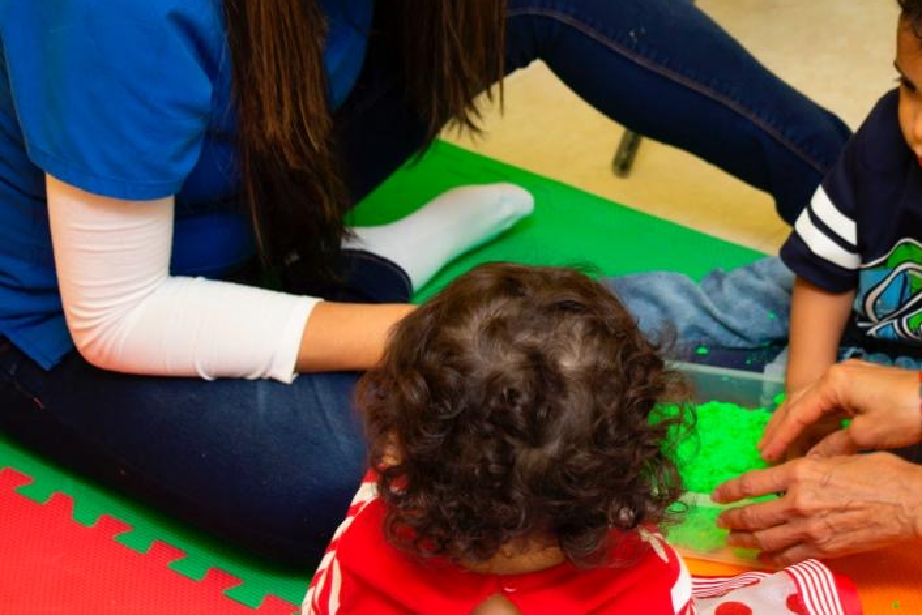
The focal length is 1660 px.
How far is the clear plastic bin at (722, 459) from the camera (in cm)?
162.2
